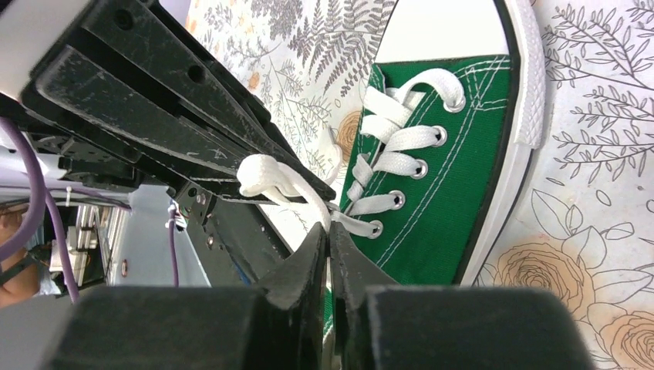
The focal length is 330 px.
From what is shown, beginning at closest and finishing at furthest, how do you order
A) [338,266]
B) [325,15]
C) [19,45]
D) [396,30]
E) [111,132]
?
[338,266] → [19,45] → [111,132] → [396,30] → [325,15]

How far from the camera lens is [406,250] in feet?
0.536

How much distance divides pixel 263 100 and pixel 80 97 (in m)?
0.232

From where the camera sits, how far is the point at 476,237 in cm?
15.3

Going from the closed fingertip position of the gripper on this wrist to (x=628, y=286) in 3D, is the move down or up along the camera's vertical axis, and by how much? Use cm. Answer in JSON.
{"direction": "down", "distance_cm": 2.1}

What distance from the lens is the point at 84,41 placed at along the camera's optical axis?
12.6cm

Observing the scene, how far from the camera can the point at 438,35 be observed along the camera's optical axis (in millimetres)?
156

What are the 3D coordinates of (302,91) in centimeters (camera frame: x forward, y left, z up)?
(29.9, 2.5, 8.7)

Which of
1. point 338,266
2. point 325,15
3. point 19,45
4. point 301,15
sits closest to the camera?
point 338,266

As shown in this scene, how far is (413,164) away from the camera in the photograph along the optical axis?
0.156 meters

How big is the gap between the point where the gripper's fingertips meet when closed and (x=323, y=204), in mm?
13

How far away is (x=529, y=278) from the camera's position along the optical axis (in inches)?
6.20

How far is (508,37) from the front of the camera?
0.467ft

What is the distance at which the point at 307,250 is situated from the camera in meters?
0.108

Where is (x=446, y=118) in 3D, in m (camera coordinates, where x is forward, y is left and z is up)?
(0.153, -0.053, 0.032)

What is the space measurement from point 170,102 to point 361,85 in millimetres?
144

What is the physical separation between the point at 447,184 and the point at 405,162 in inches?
0.89

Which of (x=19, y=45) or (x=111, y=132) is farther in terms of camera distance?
(x=111, y=132)

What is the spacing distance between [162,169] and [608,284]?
221 mm

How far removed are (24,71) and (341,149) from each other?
18.2 cm

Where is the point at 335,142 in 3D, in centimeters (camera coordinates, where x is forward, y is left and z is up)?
(26.2, -0.4, 3.7)

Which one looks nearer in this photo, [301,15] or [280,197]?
[280,197]

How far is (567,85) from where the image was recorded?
0.152 metres

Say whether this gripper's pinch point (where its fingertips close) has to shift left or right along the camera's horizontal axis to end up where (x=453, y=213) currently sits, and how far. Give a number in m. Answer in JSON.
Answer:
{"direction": "right", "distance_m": 0.058}

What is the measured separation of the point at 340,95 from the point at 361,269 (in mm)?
196

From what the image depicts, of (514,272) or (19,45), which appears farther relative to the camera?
(514,272)

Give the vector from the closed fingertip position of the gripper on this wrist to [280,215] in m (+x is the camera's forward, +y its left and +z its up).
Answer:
(0.159, 0.045, -0.006)
